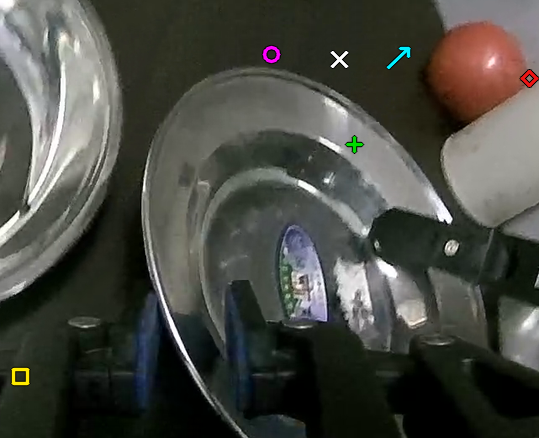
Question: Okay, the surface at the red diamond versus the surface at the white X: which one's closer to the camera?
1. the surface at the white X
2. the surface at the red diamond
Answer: 1

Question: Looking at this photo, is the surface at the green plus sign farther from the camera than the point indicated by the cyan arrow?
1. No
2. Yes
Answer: 1

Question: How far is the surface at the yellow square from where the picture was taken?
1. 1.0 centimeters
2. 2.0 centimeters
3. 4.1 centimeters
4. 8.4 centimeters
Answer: 4

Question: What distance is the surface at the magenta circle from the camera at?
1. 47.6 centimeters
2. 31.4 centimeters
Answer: 2

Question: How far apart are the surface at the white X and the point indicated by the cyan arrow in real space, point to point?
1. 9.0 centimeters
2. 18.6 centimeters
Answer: 1

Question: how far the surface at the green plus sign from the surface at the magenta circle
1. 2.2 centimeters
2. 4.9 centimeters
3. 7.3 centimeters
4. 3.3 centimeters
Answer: 3

